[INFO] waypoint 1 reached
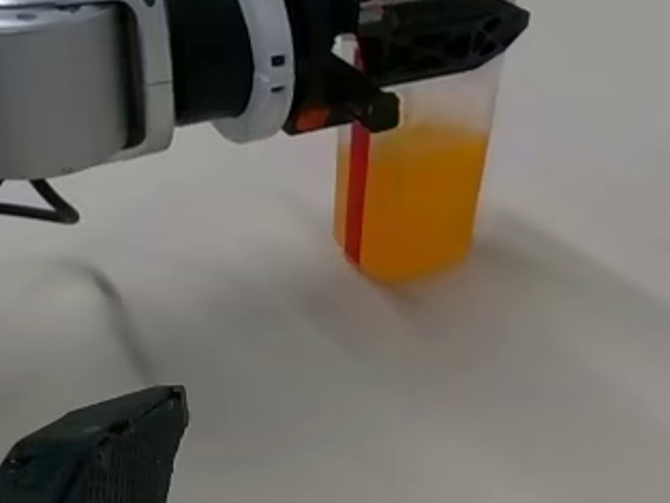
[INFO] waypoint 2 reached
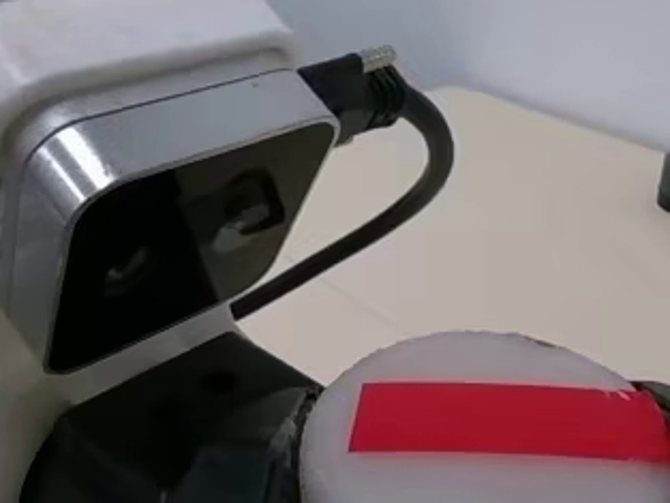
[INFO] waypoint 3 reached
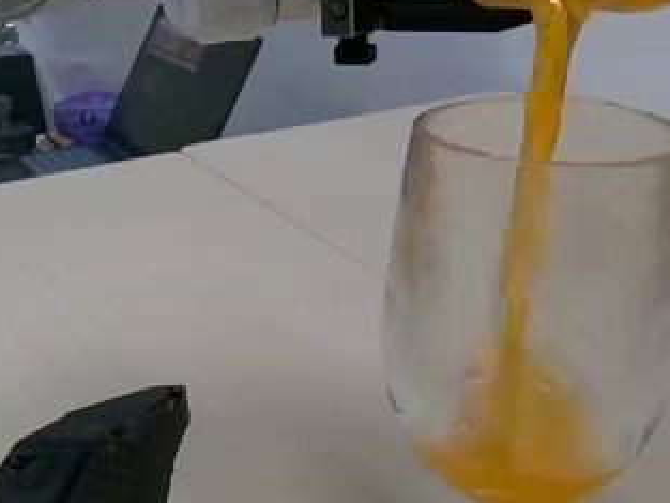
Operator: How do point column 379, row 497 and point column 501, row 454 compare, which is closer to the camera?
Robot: Pretty sure it's point column 501, row 454.
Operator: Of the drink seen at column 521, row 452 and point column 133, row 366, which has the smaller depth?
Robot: The drink seen at column 521, row 452 is closer to the camera.
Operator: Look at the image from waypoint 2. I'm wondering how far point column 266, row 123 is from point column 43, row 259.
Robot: 0.032 metres
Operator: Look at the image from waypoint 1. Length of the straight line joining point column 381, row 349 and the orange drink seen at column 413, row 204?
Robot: It's about 0.060 metres.
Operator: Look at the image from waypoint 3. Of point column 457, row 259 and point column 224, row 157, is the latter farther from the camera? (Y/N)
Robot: Y.
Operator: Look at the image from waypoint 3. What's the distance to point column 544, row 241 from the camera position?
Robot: It's roughly 0.160 metres from the lens.
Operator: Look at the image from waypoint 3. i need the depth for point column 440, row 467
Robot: About 0.188 metres.
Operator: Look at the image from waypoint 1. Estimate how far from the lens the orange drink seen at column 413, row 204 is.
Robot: Somewhere near 0.343 metres.
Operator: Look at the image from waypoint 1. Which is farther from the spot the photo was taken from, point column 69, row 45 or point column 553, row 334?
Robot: Point column 553, row 334, I'd say.
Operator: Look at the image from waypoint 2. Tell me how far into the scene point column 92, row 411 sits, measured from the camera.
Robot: The depth is 0.141 metres.
